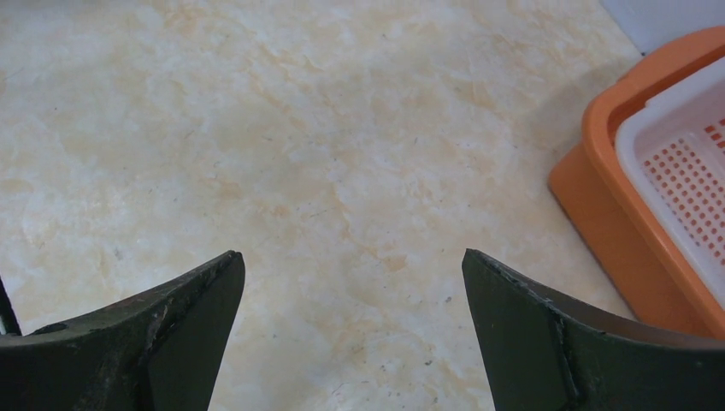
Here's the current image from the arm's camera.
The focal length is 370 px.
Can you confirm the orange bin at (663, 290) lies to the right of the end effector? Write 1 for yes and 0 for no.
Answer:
1
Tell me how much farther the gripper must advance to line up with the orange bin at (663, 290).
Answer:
About 6.1 centimeters, forward only.
